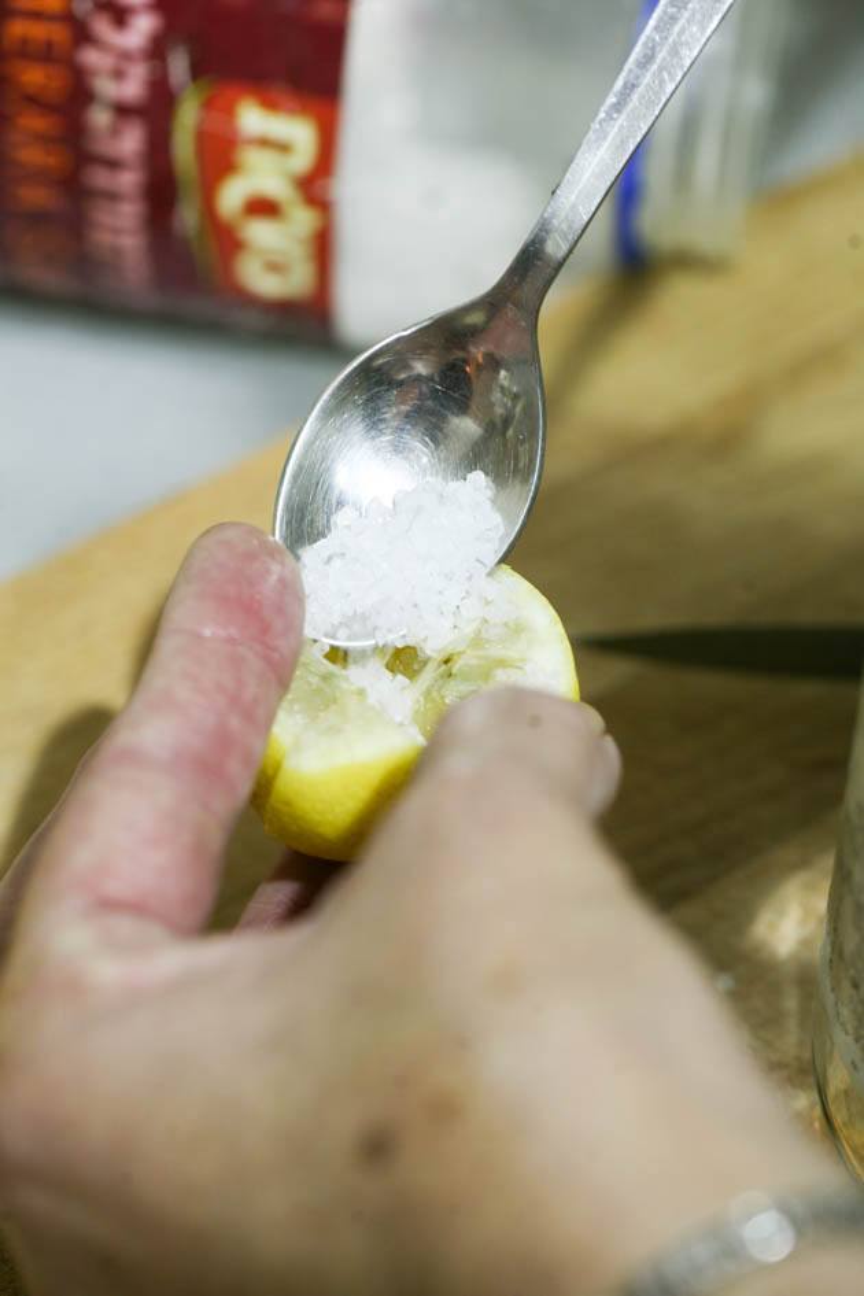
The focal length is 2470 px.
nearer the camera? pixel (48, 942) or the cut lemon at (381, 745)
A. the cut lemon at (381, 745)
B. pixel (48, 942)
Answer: B. pixel (48, 942)
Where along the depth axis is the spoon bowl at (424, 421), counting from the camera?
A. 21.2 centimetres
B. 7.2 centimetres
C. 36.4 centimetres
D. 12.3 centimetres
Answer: C. 36.4 centimetres
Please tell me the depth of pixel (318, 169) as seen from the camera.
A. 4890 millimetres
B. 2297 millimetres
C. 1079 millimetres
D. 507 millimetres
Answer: D. 507 millimetres
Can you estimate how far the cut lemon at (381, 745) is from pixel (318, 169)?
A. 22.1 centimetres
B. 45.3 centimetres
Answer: A. 22.1 centimetres
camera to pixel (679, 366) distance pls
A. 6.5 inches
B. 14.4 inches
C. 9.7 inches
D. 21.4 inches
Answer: D. 21.4 inches
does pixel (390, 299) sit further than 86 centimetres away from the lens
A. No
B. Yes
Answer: A. No
